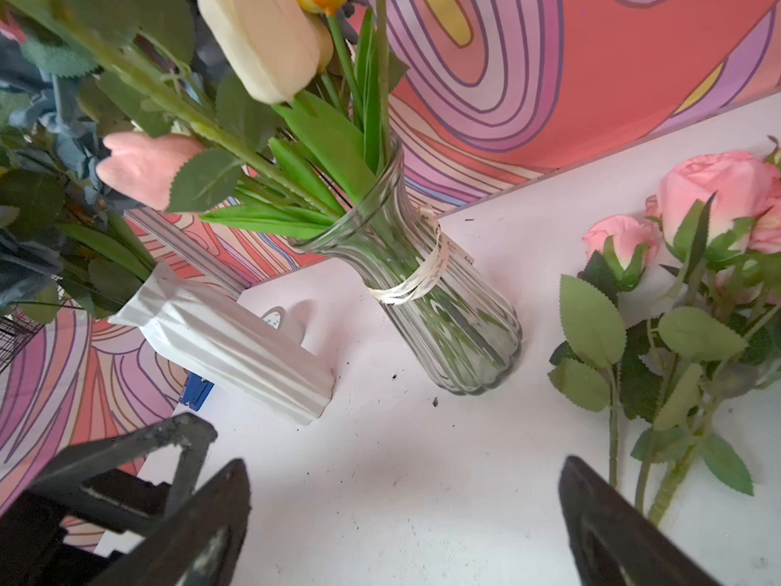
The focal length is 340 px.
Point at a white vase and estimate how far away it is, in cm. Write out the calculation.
Pixel: (196, 327)
Endpoints: (137, 292), (325, 404)
Apparent size = √((325 − 137)² + (404 − 292)²) = 219 px
Real size ≈ 23.6 cm
Depth = focal length × real size / apparent size = 340 × 23.6 / 219 = 36.6 cm
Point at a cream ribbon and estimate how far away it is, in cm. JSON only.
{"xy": [415, 287], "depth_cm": 24.8}
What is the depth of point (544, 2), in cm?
35.0
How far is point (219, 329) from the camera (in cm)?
35.4
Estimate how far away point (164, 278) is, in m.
0.324
